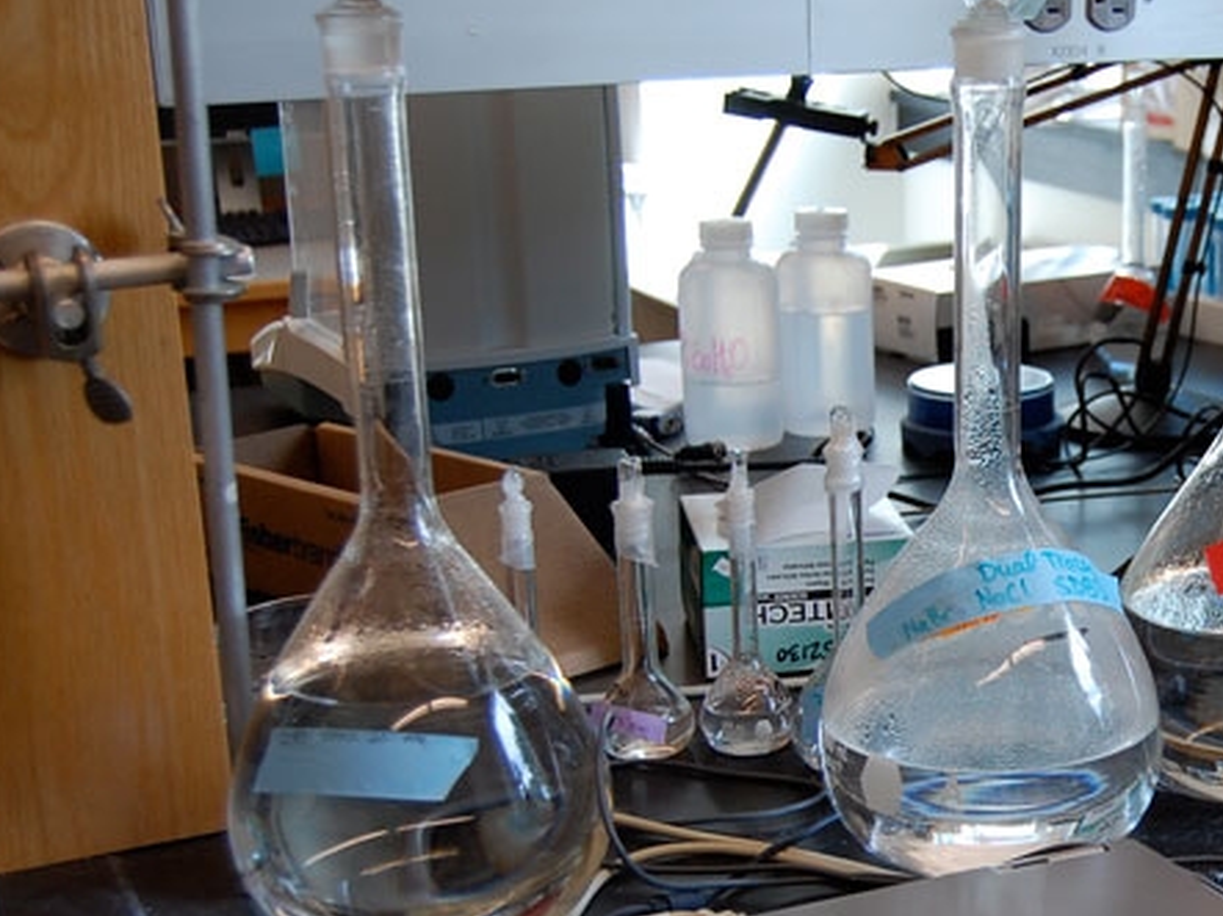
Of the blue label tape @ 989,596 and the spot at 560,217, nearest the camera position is the blue label tape @ 989,596.
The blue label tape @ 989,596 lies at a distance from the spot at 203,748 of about 0.36 meters.
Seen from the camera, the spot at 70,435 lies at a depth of 1.34 meters.
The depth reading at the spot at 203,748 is 1.41 meters.
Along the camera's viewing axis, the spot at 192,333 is 1.33 meters out.
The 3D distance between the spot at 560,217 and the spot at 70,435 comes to 0.61 meters.
